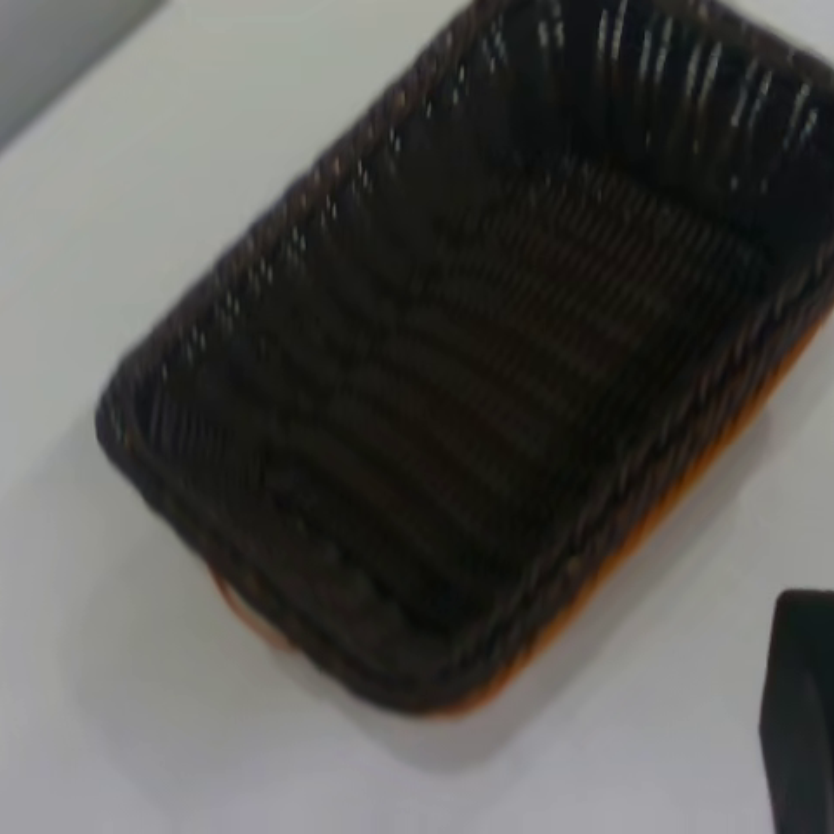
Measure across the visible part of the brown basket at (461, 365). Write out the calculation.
Actual size: about 31.7 cm
Edge pixels: (243, 598), (774, 37)
Apparent size = sqrt((774 - 243)^2 + (598 - 37)^2) = 772 px
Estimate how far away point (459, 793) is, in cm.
45.5
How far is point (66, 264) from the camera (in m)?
0.594
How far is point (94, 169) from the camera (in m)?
0.612
